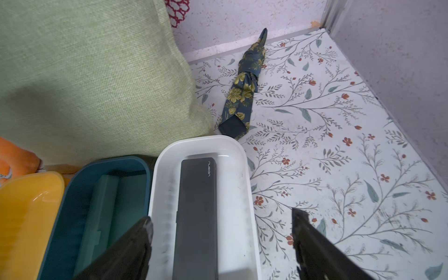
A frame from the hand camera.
**Question:** If you want to line up with the floral umbrella, is it a left or a right move? Answer in JSON.
**Answer:** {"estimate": "right"}

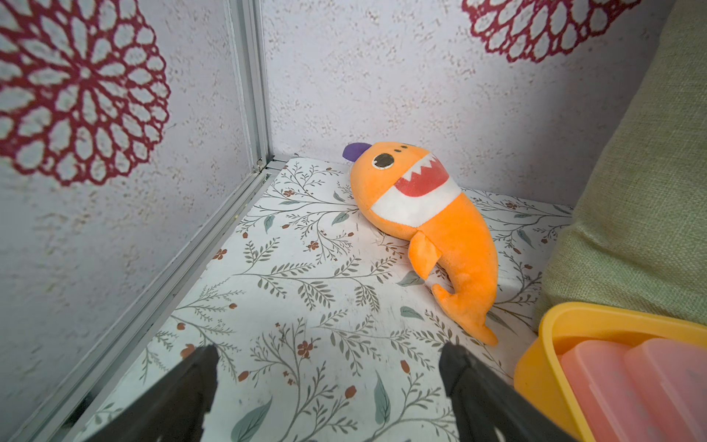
**Question:** If you want to line up with the yellow tub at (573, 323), is it a left or a right move? Answer in JSON.
**Answer:** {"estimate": "right"}

